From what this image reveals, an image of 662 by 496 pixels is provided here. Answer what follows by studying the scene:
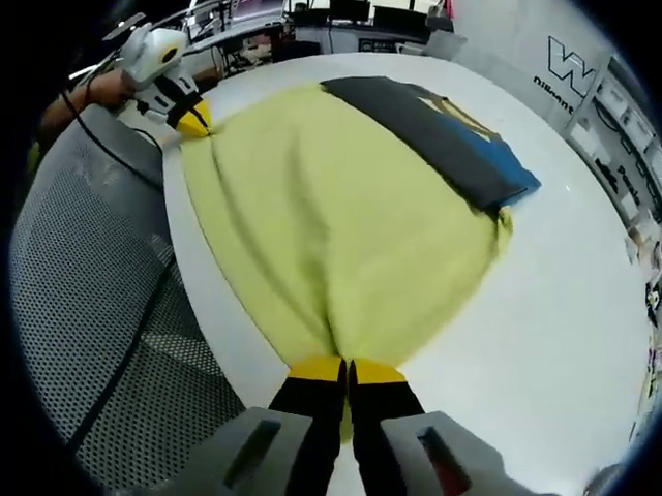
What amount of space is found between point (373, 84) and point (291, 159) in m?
0.240

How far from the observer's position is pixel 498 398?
0.344ft

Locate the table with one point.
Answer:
(548,310)

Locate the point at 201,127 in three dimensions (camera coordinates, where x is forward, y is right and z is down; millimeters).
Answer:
(194, -178, -164)

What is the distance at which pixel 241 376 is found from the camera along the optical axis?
0.110 metres

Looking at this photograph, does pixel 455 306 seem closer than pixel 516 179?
Yes

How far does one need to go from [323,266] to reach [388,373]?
3.04 inches

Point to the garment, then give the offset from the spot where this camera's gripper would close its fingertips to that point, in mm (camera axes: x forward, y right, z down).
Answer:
[342,207], offset (34, -11, -94)

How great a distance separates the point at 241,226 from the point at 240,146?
10.9cm

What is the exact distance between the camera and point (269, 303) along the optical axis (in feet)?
0.431

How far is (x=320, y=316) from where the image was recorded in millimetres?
128

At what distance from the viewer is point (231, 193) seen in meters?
0.165

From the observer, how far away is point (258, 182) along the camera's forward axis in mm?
171

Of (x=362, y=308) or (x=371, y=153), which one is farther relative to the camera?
(x=371, y=153)

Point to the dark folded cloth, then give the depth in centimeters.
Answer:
(444, 134), 22.1 centimeters

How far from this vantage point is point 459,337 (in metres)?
0.126

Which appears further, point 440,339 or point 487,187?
point 487,187

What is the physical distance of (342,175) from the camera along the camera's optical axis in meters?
0.178

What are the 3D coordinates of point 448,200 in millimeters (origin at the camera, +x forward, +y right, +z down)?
(175, 95, -52)

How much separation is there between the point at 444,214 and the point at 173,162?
12.15 inches
